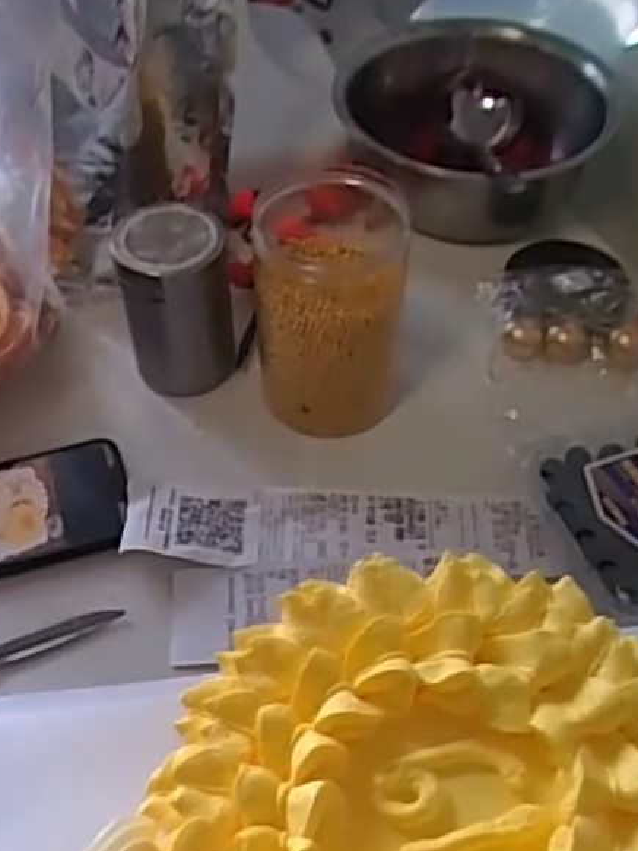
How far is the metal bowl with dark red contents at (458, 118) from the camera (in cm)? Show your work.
Edge pixels: (333, 102), (616, 102)
True size: about 20.5 cm
Size in pixels = 616 - 333 = 283 px
Focal length: about 1000 px
Distance from the camera = focal length * true size / size in pixels = 1000 * 20.5 / 283 = 72.4 cm
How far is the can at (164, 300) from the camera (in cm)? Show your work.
Edge pixels: (164, 204), (182, 396)
True size: about 11.6 cm
Size in pixels = sqrt((182 - 164)^2 + (396 - 204)^2) = 193 px
Distance from the camera = focal length * true size / size in pixels = 1000 * 11.6 / 193 = 60.1 cm
